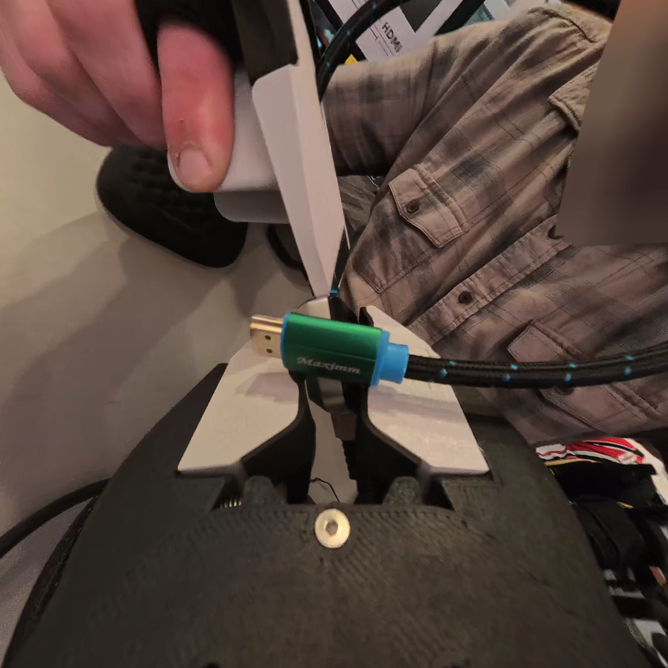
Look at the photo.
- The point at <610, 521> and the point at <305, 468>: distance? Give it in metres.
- Roughly 1.447 metres.
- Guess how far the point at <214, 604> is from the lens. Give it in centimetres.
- 4.1 centimetres or so.
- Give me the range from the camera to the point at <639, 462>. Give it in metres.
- Its depth is about 1.209 metres.
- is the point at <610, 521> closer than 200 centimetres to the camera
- Yes
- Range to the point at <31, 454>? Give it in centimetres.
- Close to 14.0 centimetres.
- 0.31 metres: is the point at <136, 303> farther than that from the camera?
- No
